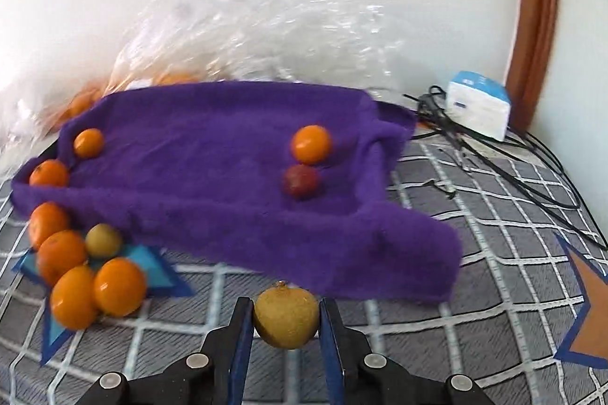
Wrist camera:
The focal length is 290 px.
<question>To grasp the small red fruit at pixel [299, 179], what opening width is needed in cm?</question>
<answer>Roughly 2.5 cm</answer>
<question>Measure how far the orange at pixel [120, 289] and the purple towel at pixel [187, 172] are from each other. (Unit: cm)</question>
<answer>Roughly 12.0 cm</answer>
<question>Depth of the purple towel at pixel [187, 172] from the viewer in cm?</question>
<answer>Roughly 22.3 cm</answer>
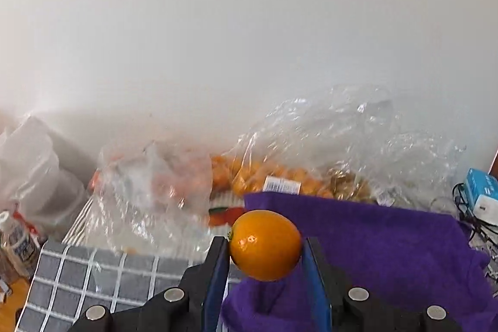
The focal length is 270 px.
<question>To grasp the bigger mandarin at pixel [265, 244], what opening width is needed in cm?</question>
<answer>Roughly 3.1 cm</answer>
<question>Measure how far the bigger mandarin at pixel [265, 244] and the purple towel at pixel [414, 259] are from each other. (Unit: cm)</question>
<answer>Roughly 32.8 cm</answer>
<question>Depth of the bigger mandarin at pixel [265, 244] from the viewer in cm?</question>
<answer>Roughly 10.4 cm</answer>
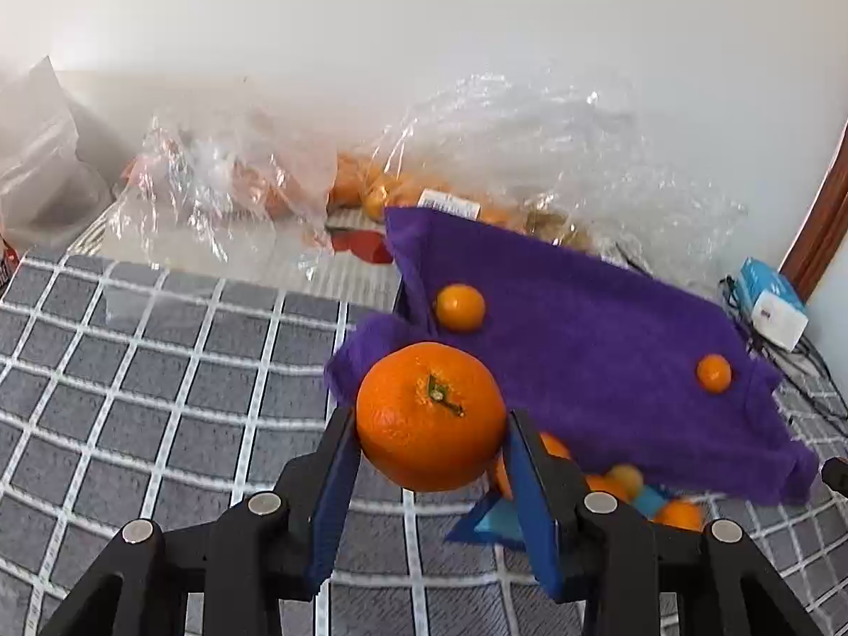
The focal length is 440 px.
<question>To grasp the small orange at pixel [428, 407], what opening width is needed in cm?</question>
<answer>Roughly 3.8 cm</answer>
<question>Measure how far the small orange at pixel [428, 407] and the purple towel at pixel [593, 346] are from each other. (Unit: cm)</question>
<answer>Roughly 25.9 cm</answer>
<question>Depth of the small orange at pixel [428, 407] from the viewer in cm?</question>
<answer>Roughly 10.4 cm</answer>
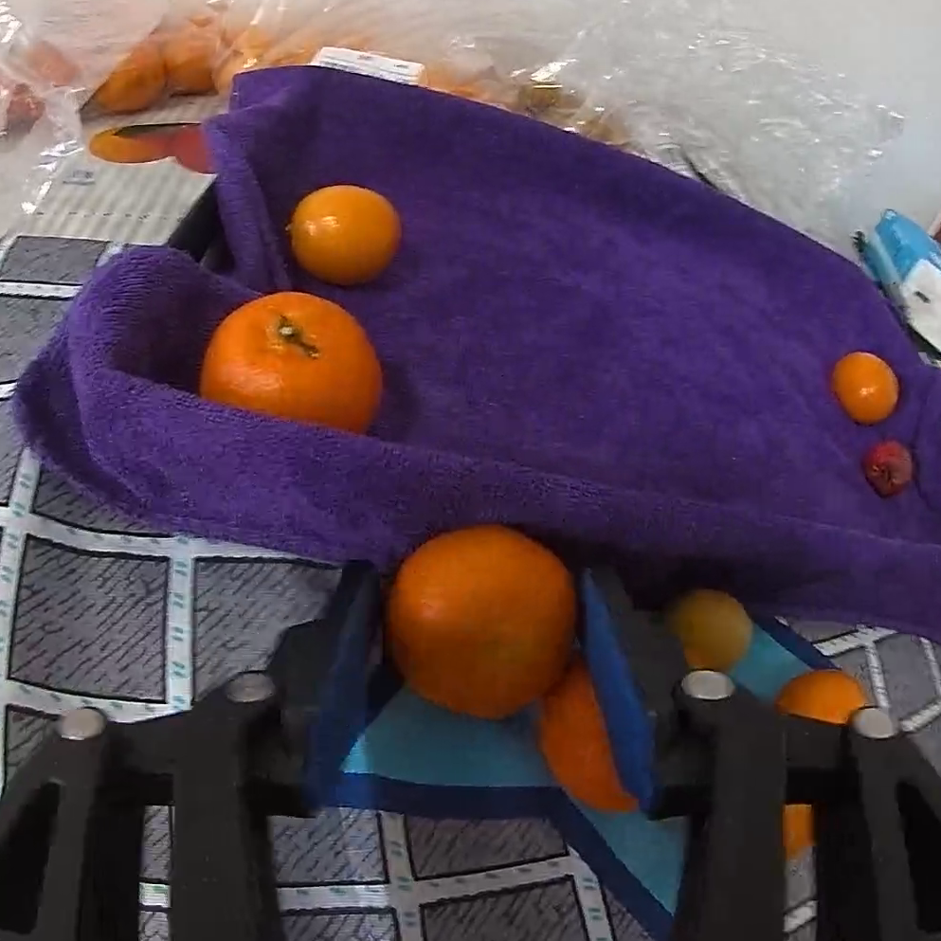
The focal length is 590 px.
<question>To grasp the big orange at pixel [483, 601], what opening width is needed in cm?</question>
<answer>Roughly 3.6 cm</answer>
<question>Measure how far the small orange at pixel [288, 353] and the purple towel at pixel [609, 349] are from each other. (Unit: cm)</question>
<answer>Roughly 12.4 cm</answer>
<question>Depth of the big orange at pixel [483, 601] from the viewer in cm?</question>
<answer>Roughly 10.1 cm</answer>
